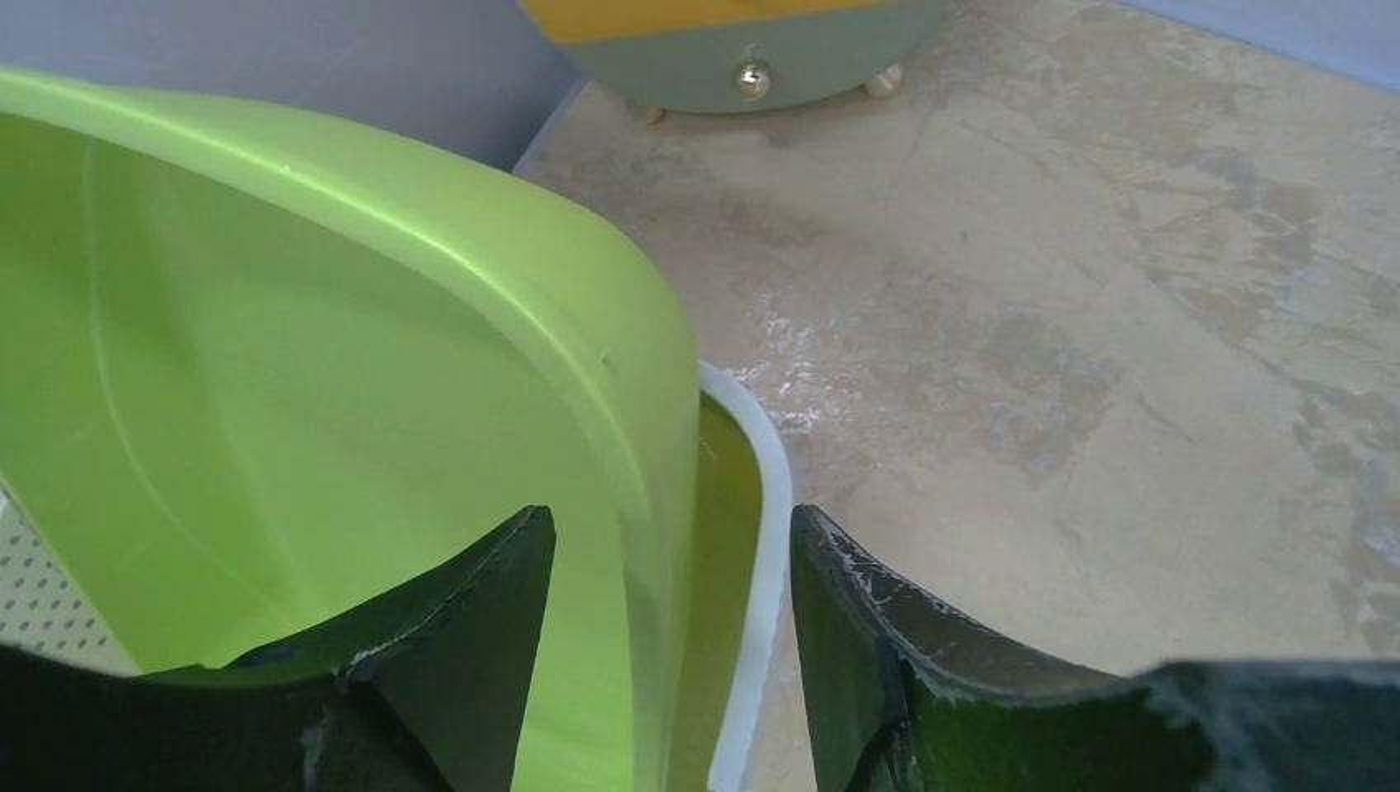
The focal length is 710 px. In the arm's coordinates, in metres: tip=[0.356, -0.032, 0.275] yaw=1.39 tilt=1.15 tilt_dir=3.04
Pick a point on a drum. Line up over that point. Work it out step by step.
Drum: at (743, 50)
Going straight down, the gripper lands at: (771, 584)
Gap right in the picture ≈ -0.002 m
Gap up in the picture ≈ 0.283 m
Picture right, in the arm's axes = (cos(yaw), sin(yaw)) = (cos(1.39), sin(1.39)) = (0.180, 0.984)
Picture up, in the arm's axes = (-sin(yaw), cos(yaw)) = (-0.984, 0.180)
Move = gap right × picture right + gap up × picture up = -0.002 × (0.180, 0.984) + 0.283 × (-0.984, 0.180) = (-0.279, 0.049) m
New position = tip + move = (0.356, -0.032) + (-0.279, 0.049) = (0.077, 0.017) m
Distance to move = √((-0.279)² + 0.049²) = 0.283 m
Lined up before the move (within 0.02 m)? 0.283 ≥ 0.02, so no
